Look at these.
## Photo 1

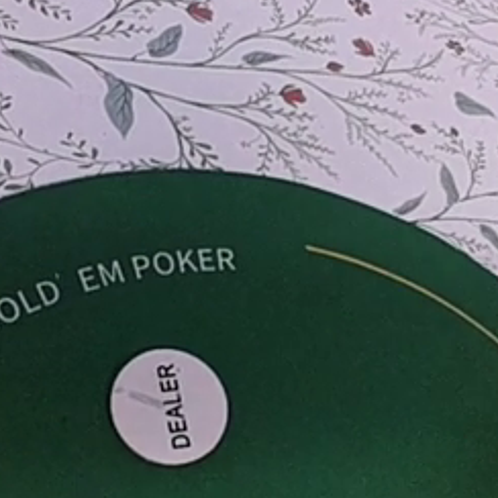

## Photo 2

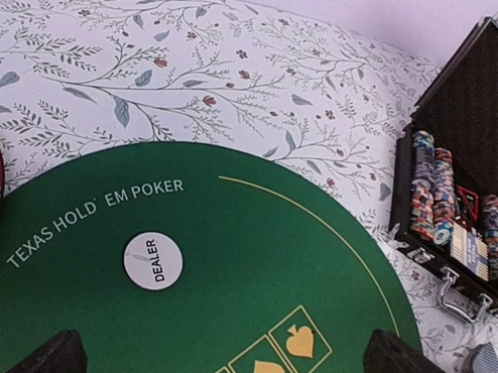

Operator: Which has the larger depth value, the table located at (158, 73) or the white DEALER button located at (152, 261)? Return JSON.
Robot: {"value": "table"}
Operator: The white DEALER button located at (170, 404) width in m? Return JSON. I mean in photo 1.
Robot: {"value_m": 0.047}
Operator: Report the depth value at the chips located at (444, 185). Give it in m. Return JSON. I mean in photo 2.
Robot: {"value_m": 0.403}
